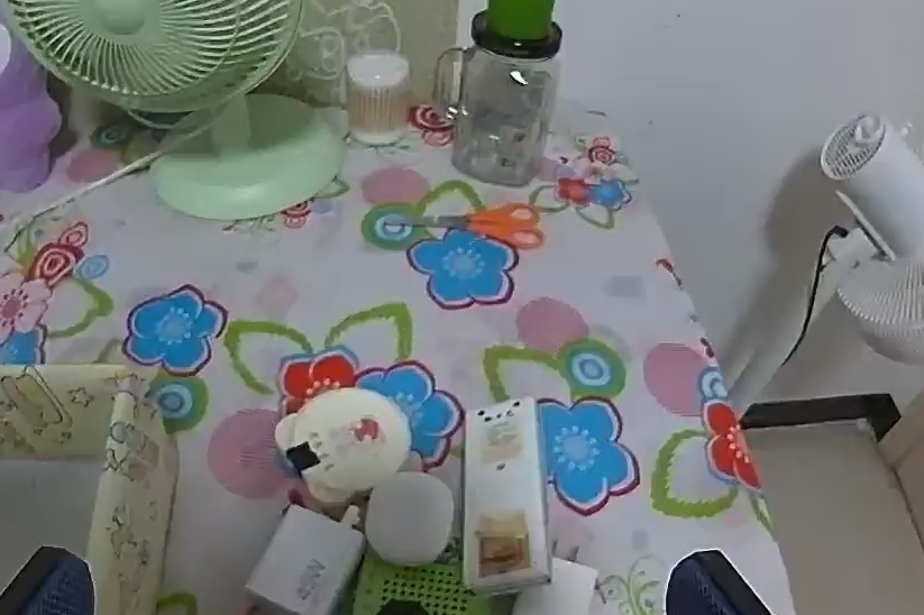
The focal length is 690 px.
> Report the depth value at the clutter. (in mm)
363 mm
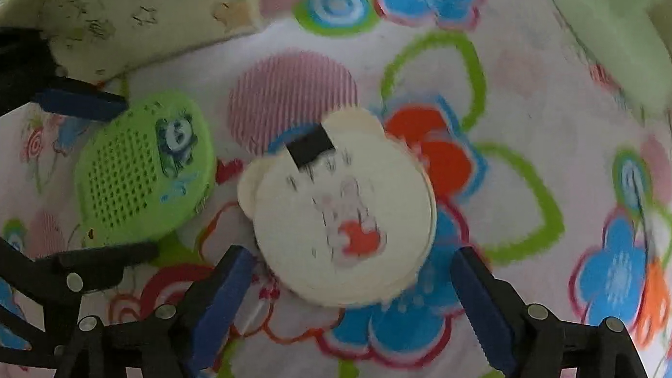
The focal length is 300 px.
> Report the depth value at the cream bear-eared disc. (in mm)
114 mm
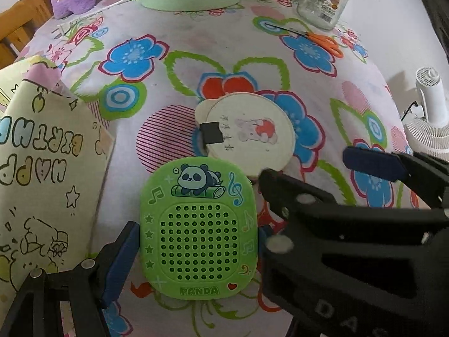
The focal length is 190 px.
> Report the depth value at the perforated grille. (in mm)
112 mm
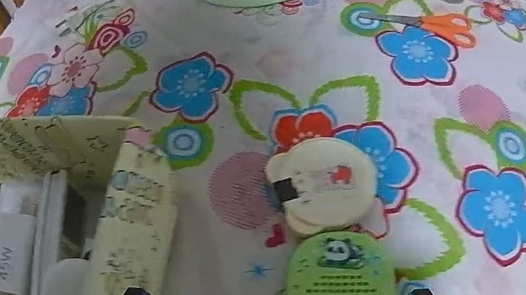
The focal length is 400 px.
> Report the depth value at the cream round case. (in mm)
286 mm
